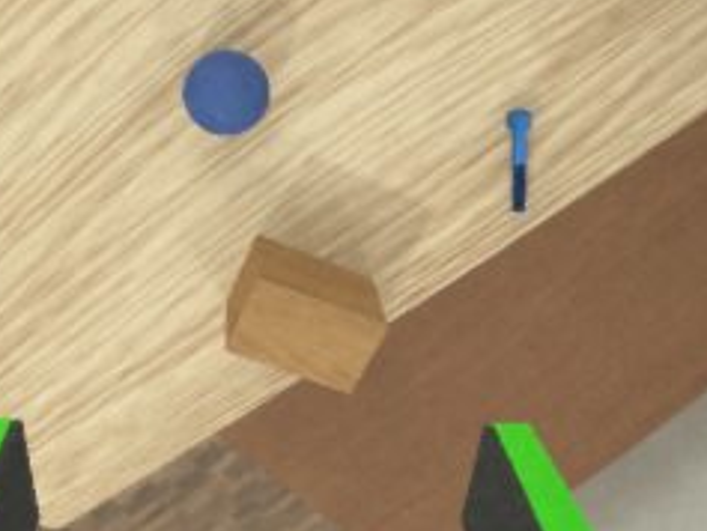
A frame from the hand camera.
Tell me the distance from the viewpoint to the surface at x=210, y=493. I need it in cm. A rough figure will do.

133 cm

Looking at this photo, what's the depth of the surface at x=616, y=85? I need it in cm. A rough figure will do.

37 cm

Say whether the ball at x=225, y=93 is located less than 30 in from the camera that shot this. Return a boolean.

true

